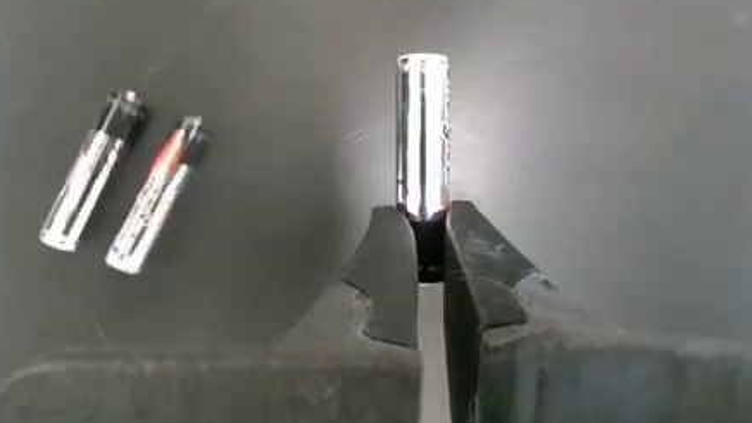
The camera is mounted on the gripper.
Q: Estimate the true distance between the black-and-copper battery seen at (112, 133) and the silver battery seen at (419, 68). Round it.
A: ~9 cm
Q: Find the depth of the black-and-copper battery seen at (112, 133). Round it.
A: ~15 cm
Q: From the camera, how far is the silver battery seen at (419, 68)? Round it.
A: ~10 cm
